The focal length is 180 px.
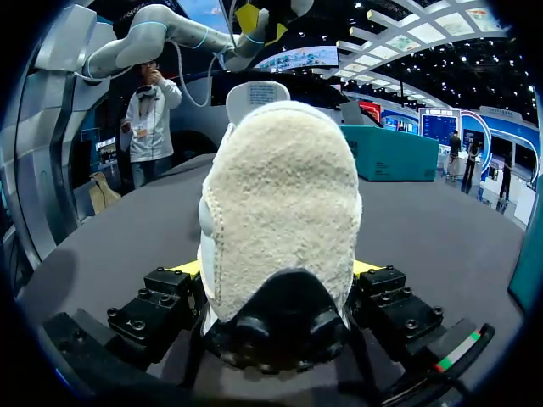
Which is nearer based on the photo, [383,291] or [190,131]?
[383,291]

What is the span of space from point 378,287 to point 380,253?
118mm

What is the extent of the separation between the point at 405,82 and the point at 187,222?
742.3 centimetres

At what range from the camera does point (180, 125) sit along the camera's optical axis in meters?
2.282

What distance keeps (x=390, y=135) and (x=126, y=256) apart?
55.7 centimetres

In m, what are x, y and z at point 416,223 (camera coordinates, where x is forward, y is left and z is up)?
(0.207, -0.212, -0.042)

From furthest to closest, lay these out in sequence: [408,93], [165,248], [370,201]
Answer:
[408,93] → [370,201] → [165,248]

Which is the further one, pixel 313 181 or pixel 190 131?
pixel 190 131

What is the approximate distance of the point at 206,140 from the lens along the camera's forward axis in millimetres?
2369

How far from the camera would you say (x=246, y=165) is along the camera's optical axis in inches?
2.25

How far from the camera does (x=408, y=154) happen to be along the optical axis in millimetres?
390

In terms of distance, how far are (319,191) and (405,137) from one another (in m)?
0.478

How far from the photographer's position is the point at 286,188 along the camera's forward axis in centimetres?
5.8

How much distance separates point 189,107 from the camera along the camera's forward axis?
2.232 m

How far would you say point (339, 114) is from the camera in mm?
2444

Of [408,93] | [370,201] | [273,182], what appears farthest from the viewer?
[408,93]

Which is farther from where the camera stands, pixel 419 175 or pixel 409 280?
pixel 419 175

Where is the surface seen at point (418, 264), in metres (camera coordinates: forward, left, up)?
(0.131, -0.147, -0.072)

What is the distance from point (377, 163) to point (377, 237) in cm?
28.2

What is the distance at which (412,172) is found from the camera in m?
0.411

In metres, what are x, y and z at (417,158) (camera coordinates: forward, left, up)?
(0.394, -0.410, 0.108)

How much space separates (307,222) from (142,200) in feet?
1.237

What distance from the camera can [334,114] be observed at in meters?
2.451
